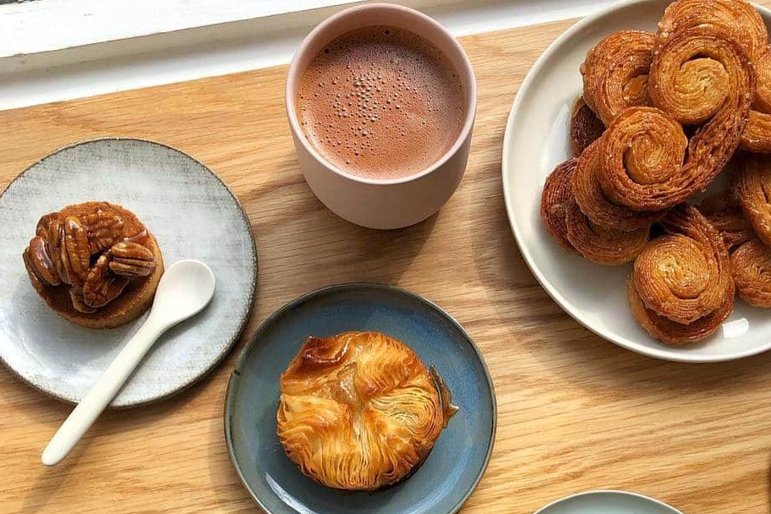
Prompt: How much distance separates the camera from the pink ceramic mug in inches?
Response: 26.7

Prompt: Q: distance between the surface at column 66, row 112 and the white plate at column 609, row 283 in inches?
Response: 11.8

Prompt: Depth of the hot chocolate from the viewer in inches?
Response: 27.3

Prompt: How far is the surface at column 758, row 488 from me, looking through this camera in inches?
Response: 29.3

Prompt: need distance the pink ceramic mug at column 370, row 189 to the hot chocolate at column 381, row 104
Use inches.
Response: 1.9

